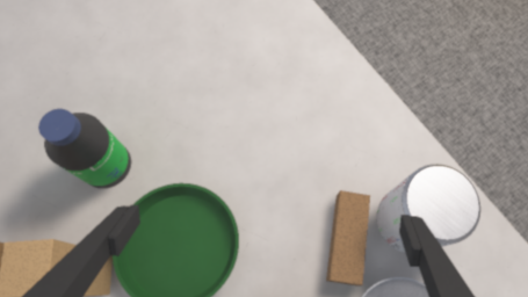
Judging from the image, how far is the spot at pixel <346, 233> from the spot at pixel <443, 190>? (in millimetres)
115
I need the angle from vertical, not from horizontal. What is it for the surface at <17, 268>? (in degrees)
90
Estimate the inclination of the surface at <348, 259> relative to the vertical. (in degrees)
90
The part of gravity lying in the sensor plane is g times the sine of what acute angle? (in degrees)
17
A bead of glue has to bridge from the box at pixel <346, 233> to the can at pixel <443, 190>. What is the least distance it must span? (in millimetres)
14
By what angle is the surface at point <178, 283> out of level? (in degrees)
0
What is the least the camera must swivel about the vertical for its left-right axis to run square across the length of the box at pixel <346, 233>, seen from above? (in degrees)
11
